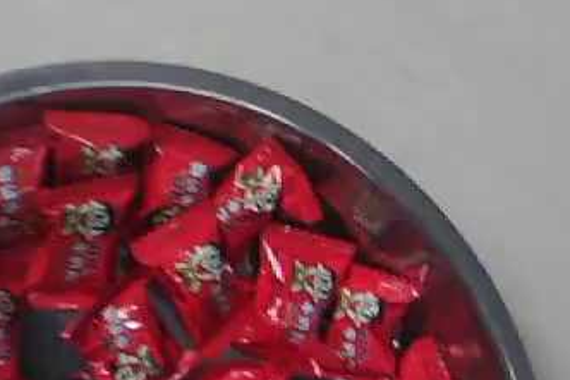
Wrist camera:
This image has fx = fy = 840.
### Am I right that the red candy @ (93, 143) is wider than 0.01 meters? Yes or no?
Yes.

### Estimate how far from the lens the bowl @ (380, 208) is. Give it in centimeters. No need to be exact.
25

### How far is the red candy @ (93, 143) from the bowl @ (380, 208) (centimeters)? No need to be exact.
9

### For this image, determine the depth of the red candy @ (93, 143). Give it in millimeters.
237

